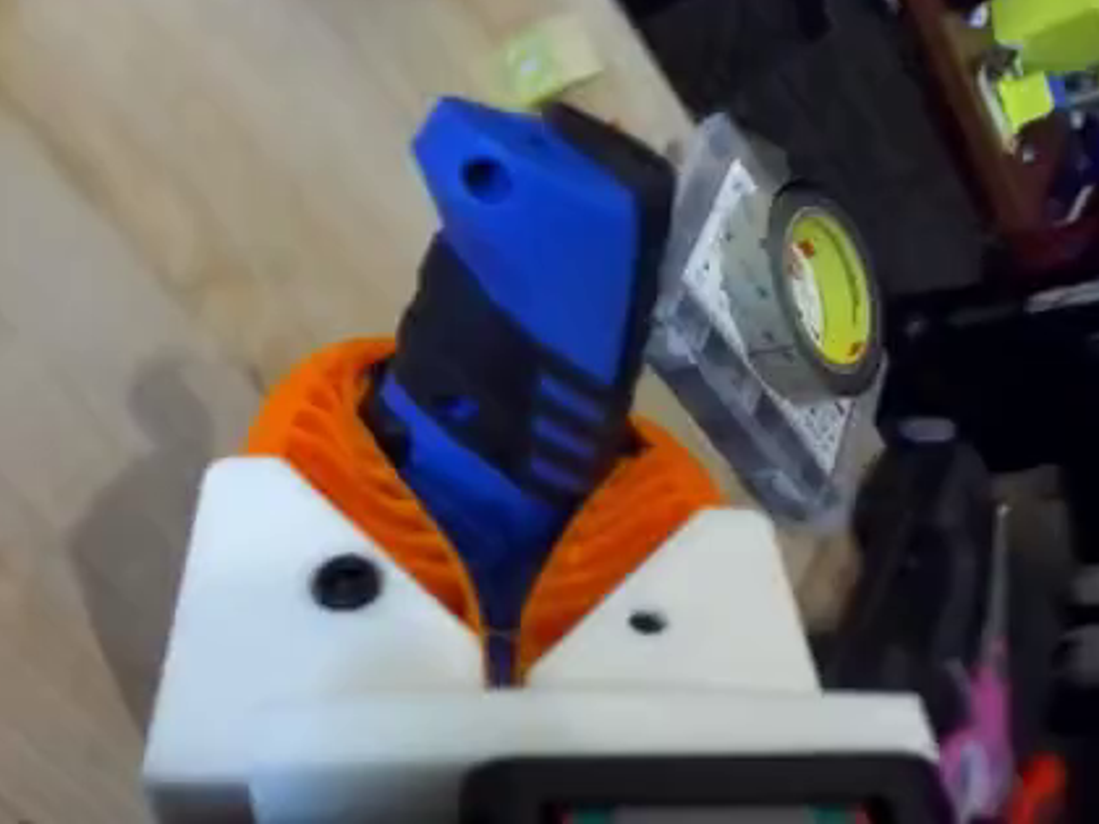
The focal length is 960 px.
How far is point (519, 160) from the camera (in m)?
0.17
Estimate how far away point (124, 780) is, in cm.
26.4
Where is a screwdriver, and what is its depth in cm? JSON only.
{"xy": [522, 354], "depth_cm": 15.3}
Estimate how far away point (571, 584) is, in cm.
14.5
